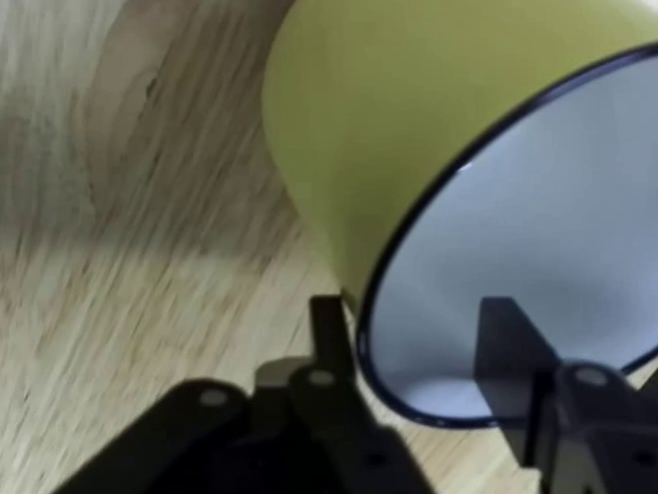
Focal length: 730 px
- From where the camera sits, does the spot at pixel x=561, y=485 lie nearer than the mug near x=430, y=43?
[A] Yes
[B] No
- A
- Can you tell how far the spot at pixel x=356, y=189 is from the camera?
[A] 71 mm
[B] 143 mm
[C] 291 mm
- B
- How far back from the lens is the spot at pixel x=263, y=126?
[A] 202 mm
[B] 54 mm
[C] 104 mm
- A
